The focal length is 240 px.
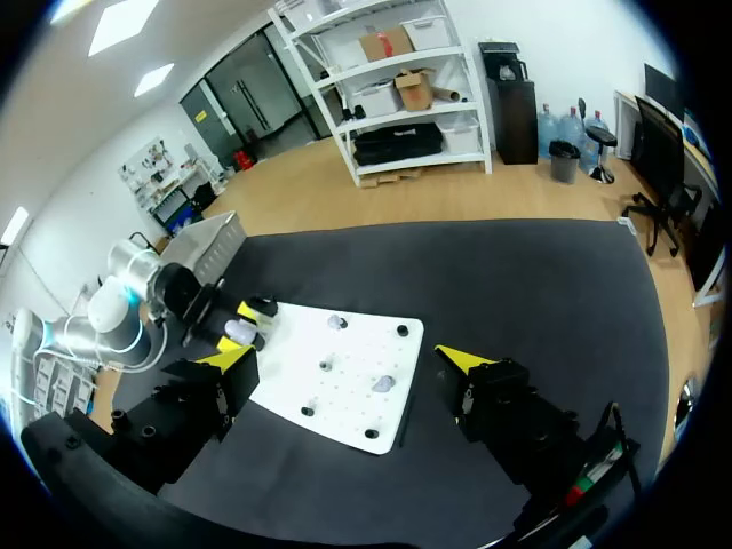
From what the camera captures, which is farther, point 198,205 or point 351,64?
point 198,205

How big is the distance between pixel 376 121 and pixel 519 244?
5.420 ft

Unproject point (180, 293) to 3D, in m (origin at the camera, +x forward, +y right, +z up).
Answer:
(0.292, -0.255, -0.040)

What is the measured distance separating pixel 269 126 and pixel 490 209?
414.1cm

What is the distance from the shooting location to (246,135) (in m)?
4.041

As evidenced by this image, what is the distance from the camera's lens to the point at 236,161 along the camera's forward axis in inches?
181.18

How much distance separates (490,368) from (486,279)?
0.241 m

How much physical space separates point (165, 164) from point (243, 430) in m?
5.431

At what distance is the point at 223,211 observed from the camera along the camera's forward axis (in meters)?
3.272

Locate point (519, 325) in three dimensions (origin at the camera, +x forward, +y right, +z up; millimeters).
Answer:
(220, 189, -67)

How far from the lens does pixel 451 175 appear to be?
1.724 metres

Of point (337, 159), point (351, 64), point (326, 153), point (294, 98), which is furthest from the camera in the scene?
point (294, 98)

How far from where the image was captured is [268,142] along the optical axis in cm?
408.2

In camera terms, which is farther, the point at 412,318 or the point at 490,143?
the point at 490,143

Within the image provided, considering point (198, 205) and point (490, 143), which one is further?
point (198, 205)

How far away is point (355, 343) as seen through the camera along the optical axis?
28.5 cm

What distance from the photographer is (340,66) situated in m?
1.555

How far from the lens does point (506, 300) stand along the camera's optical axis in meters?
0.247

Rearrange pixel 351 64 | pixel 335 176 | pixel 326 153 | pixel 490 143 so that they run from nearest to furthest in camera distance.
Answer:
pixel 351 64
pixel 490 143
pixel 335 176
pixel 326 153

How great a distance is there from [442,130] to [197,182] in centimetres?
482.6

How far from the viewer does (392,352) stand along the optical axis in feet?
0.851

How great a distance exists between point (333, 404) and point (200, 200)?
491.8cm

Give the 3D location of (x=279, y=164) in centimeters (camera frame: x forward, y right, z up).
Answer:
(361.9, -119.3, 168.4)
